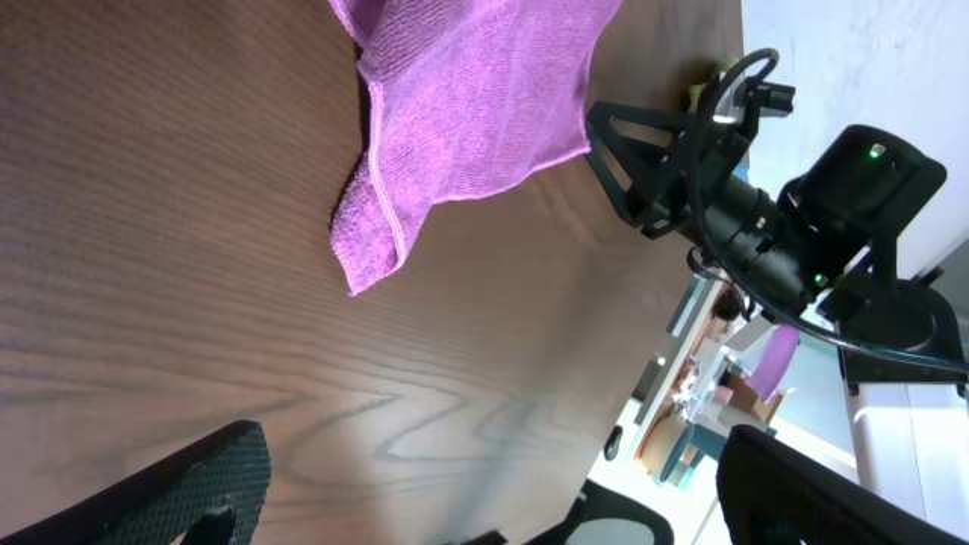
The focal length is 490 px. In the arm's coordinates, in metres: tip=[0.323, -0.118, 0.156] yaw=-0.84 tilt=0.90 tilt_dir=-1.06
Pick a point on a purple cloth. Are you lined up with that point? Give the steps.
Purple cloth: at (473, 65)
Going straight down, the gripper lands at: (133, 191)
Gap right in the image ≈ 0.174 m
Gap up in the image ≈ 0.016 m
Image right, in the arm's axes = (cos(yaw), sin(yaw)) = (cos(-0.84), sin(-0.84)) = (0.667, -0.745)
Image up, in the arm's axes = (-sin(yaw), cos(yaw)) = (0.745, 0.667)
Move = gap right · image right + gap up · image up = 0.174 · (0.667, -0.745) + 0.016 · (0.745, 0.667) = (0.128, -0.119) m
Goal = tip + move = (0.323, -0.118) + (0.128, -0.119) = (0.451, -0.237) m
Length of the move = √(0.128² + (-0.119)²) = 0.175 m
Lined up (within 0.02 m)? 0.175 ≥ 0.02, so no
